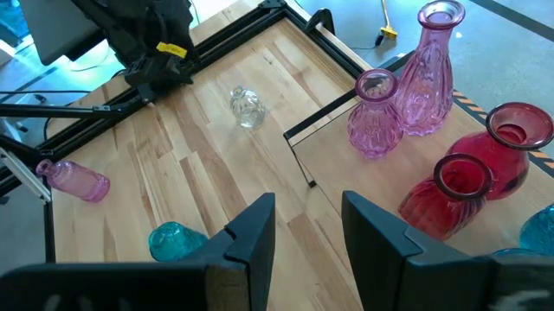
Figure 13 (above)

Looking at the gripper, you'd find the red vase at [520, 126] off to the right in this shot.
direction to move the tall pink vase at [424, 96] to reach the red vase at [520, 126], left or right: right
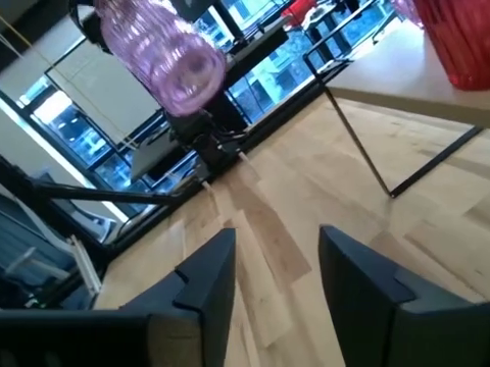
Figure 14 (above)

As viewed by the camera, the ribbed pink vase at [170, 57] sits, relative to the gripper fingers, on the left.
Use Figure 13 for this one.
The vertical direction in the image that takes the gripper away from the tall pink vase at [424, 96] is down.
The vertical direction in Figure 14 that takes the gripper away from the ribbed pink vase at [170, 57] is down.
